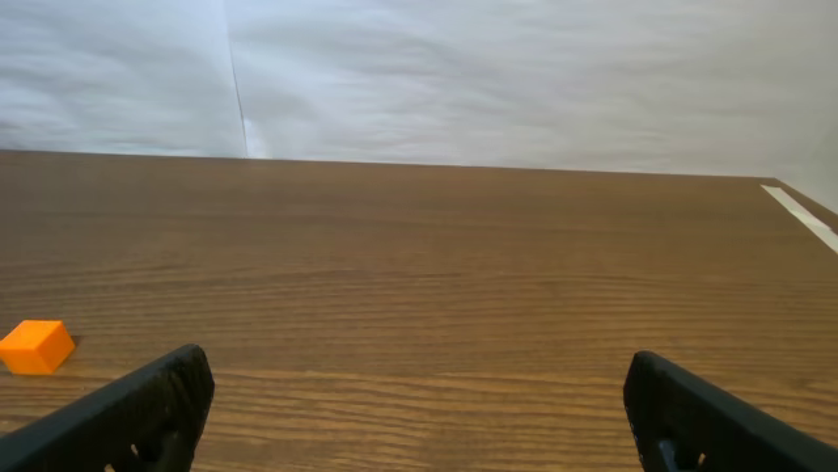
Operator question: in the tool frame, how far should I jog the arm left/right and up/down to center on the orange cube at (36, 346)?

Shift 10.2 in left and 4.9 in down.

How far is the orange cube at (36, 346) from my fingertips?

Distance is 12.6 in.

